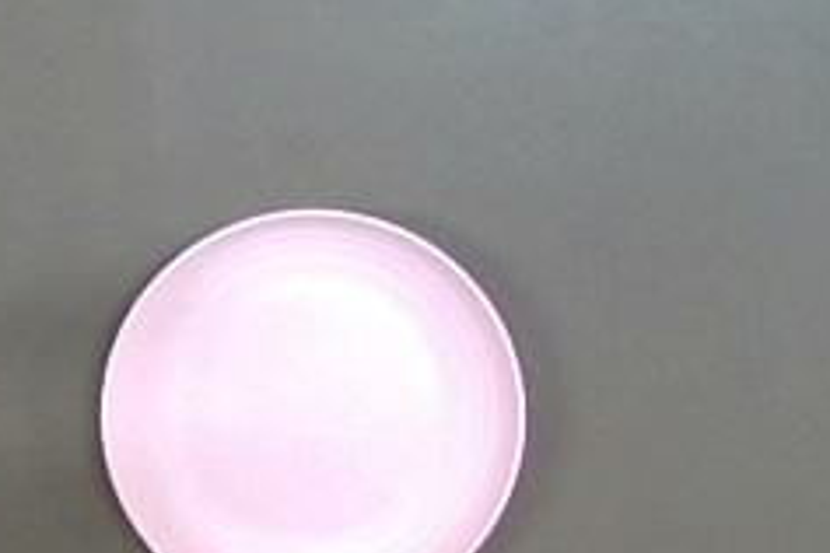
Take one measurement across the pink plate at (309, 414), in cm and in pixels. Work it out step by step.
True span ≈ 19.9 cm
Edges: (99, 418), (523, 418)
Span in pixels = 523 − 99 = 424 px
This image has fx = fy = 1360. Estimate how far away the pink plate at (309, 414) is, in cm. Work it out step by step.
Depth = focal length × true span ÷ span in pixels = 1360 × 19.9 ÷ 424 = 63.8 cm
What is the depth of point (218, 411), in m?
0.645
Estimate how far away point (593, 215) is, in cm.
63.9
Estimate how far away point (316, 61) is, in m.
0.635
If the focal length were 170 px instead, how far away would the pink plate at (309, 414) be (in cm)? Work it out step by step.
Depth = focal length × true span ÷ span in pixels = 170 × 19.9 ÷ 424 = 8.0 cm
